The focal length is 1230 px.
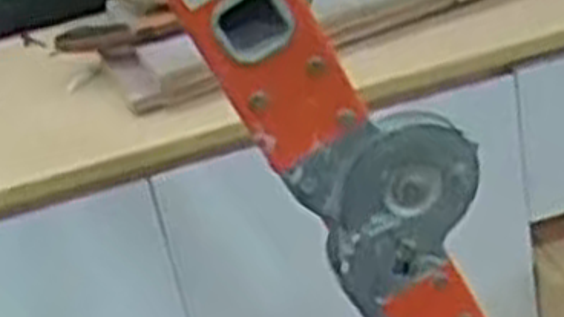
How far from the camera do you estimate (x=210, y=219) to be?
130.9cm

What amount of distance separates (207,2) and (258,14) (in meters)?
0.03

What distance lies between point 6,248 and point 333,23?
0.48 m

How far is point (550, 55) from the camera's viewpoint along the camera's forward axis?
1.32 meters

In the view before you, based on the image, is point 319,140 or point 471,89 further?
point 471,89

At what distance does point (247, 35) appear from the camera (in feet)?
1.97

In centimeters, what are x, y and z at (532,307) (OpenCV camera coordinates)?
(32.2, 19.1, 157.7)

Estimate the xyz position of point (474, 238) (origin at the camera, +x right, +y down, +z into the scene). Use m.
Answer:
(0.238, 0.098, 1.516)

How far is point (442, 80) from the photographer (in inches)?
53.16

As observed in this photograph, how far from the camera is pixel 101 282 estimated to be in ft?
4.54

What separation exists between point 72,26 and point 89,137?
176 mm

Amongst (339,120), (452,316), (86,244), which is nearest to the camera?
(339,120)

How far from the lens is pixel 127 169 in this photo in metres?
1.29

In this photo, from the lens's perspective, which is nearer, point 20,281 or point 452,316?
point 452,316

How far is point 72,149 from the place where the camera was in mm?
1311

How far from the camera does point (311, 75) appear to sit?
2.002ft

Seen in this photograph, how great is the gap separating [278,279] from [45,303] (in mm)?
269

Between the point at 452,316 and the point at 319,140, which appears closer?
the point at 319,140

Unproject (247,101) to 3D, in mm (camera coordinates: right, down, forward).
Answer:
(-17, -28, 607)

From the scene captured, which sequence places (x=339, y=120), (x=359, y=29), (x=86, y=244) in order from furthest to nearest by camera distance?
(x=359, y=29) → (x=86, y=244) → (x=339, y=120)

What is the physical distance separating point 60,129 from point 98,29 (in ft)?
0.45

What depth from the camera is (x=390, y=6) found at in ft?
4.86

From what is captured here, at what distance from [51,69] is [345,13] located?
35.9 centimetres
